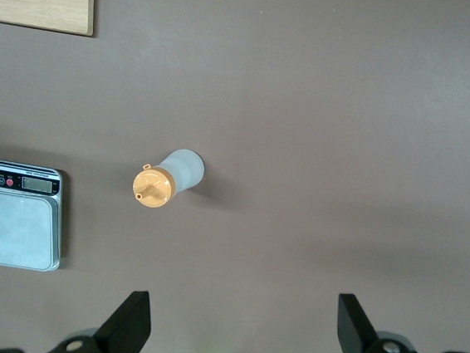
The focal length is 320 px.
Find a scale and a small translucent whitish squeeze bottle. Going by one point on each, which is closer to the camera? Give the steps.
Scale: pixel (30, 188), depth: about 58.3 cm
Small translucent whitish squeeze bottle: pixel (181, 169), depth: about 49.1 cm
Depths: 49.1 < 58.3
Answer: small translucent whitish squeeze bottle
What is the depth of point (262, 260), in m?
0.621
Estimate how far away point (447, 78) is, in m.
0.537
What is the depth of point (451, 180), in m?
0.574
